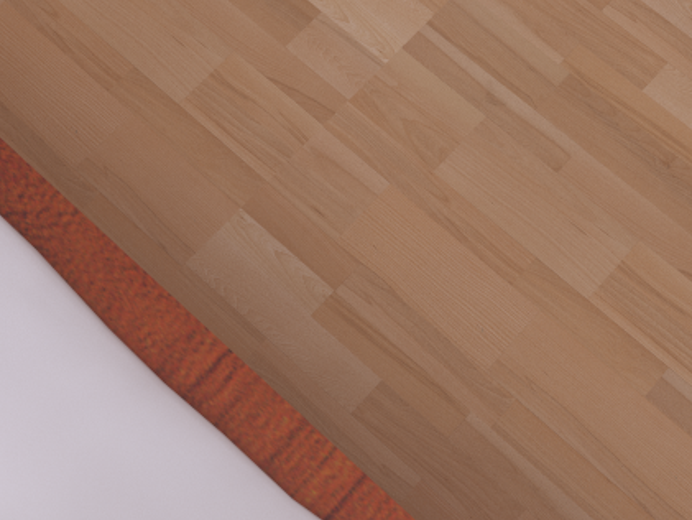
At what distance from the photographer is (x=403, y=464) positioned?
1200 millimetres

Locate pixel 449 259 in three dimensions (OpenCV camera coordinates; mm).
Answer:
(87, -1, 1260)

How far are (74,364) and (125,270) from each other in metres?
0.08

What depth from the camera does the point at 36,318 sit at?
2.95 feet

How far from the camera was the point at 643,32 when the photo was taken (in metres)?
1.35

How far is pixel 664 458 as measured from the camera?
1224 millimetres

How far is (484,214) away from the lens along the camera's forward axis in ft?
4.19

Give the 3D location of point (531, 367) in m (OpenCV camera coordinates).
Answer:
(0.15, 0.09, 1.24)

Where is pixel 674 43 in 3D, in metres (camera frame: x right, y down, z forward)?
(0.30, -0.20, 1.35)

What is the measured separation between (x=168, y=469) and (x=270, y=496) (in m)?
0.06

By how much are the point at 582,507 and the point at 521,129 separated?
328 mm

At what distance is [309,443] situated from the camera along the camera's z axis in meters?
0.91

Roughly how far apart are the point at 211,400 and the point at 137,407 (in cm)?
5

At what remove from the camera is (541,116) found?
4.30 feet

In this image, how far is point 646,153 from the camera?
1.31m

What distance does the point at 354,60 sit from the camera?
1.31 metres

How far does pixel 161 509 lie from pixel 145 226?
42cm
